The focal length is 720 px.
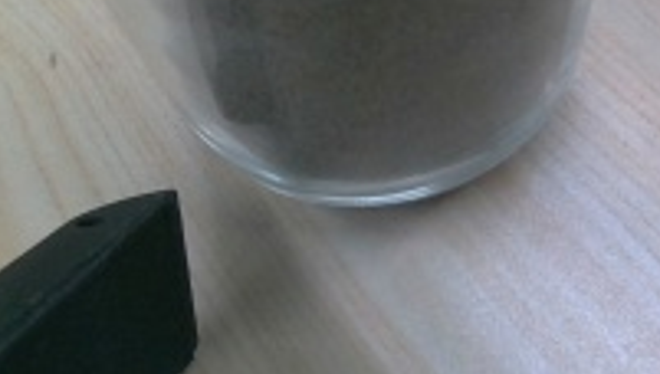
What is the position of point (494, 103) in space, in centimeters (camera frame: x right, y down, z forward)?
(1.6, -0.8, 6.9)

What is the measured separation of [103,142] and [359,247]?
3.5cm

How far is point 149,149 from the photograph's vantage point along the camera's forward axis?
0.304ft

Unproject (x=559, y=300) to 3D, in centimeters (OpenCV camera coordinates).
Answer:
(2.5, 1.2, 7.4)

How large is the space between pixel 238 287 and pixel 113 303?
0.024 metres

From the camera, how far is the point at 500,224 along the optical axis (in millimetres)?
79

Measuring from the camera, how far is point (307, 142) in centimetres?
7.1

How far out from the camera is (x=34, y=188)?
0.305ft

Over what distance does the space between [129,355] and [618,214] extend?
52 mm

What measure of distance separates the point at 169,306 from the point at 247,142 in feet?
0.060

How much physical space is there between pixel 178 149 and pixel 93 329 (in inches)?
1.50

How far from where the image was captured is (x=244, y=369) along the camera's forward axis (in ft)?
0.255

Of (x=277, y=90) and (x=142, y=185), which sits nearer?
(x=277, y=90)

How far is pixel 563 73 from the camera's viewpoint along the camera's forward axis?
77 mm

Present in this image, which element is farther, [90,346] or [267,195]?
[267,195]

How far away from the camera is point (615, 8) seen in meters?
0.090

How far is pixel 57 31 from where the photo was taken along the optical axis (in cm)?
10.4

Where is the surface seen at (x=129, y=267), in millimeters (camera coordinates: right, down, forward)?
(-15, 6, 61)

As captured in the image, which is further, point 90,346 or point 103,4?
point 103,4

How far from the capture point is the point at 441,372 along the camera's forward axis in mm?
73

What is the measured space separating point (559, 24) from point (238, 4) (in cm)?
3.2
